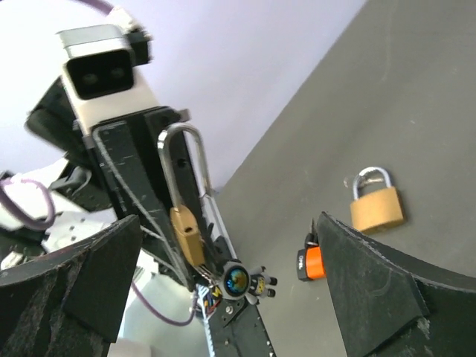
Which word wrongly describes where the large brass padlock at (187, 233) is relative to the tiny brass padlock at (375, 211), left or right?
right

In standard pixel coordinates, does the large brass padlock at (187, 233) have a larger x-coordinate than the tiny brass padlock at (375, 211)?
no

